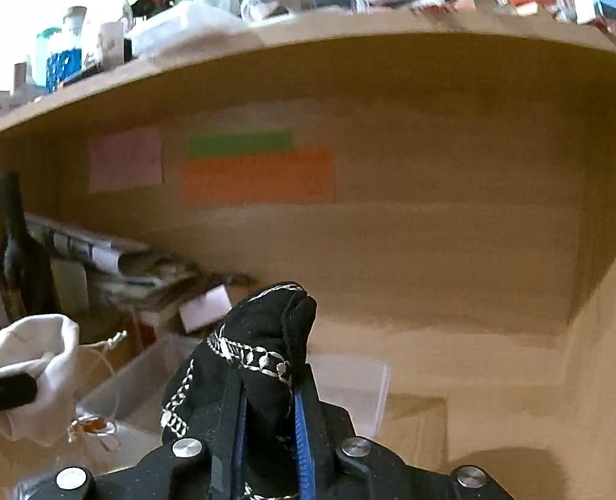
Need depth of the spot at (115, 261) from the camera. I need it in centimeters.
38.3 centimeters
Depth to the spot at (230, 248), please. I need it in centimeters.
49.1 centimeters
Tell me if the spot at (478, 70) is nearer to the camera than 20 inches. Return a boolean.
true
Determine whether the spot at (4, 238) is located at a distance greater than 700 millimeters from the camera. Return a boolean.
false
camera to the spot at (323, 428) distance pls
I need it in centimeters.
8.2 centimeters
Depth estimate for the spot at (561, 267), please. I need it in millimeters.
392 millimeters
